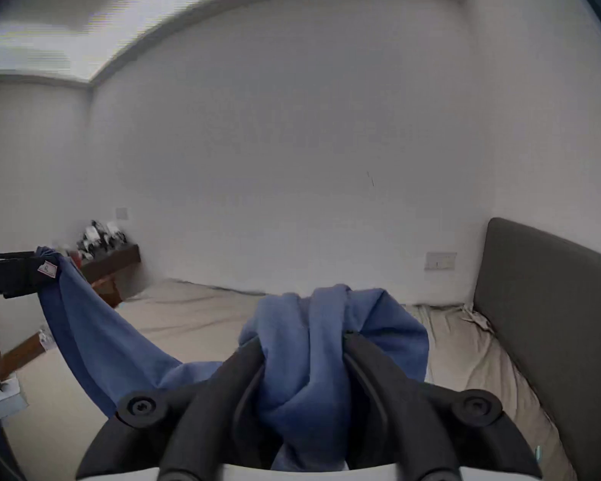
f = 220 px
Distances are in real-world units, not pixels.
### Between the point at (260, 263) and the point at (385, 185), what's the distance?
0.760m

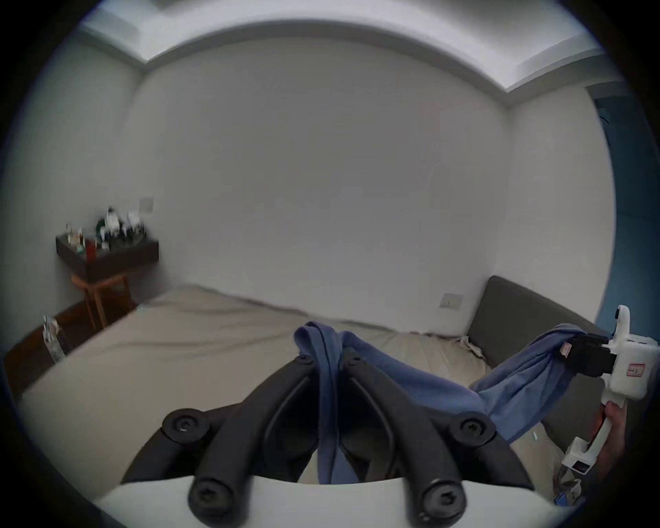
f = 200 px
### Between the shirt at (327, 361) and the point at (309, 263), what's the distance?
0.951m

